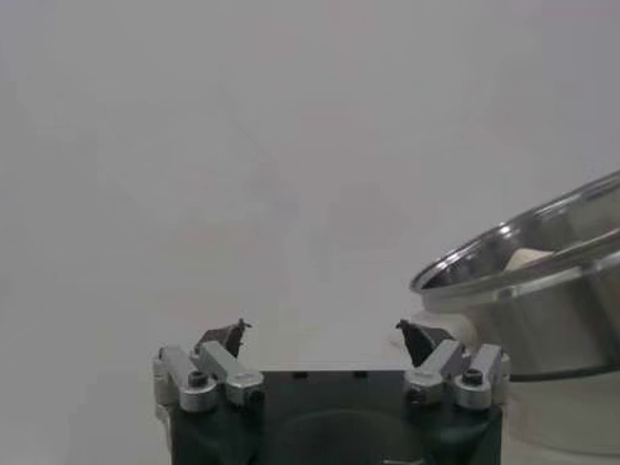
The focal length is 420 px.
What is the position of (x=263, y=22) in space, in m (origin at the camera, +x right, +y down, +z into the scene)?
(-0.077, -0.344, 0.677)

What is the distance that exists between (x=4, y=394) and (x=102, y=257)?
254mm

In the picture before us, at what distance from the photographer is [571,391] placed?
0.254 metres

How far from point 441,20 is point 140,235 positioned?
23.97 inches

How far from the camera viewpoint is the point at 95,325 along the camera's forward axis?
0.628 meters

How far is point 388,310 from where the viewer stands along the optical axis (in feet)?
2.182

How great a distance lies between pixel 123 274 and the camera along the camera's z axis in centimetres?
63.4

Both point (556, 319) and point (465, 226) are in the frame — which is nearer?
point (556, 319)

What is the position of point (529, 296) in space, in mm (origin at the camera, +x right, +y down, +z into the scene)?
(131, 38, 250)

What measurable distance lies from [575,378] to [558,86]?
628mm

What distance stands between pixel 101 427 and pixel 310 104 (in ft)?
1.968

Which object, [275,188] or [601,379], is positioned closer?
[601,379]

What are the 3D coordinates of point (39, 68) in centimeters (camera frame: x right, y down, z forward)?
(-42.4, -25.6, 63.7)

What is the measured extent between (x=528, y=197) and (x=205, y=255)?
1.756ft

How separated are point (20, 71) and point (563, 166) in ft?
2.920

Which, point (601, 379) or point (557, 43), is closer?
point (601, 379)

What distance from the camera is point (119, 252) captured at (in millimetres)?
635

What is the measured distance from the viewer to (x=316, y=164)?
66.9 cm

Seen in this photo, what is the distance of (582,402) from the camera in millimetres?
254

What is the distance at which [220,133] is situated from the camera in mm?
658

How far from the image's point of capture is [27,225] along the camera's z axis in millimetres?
625
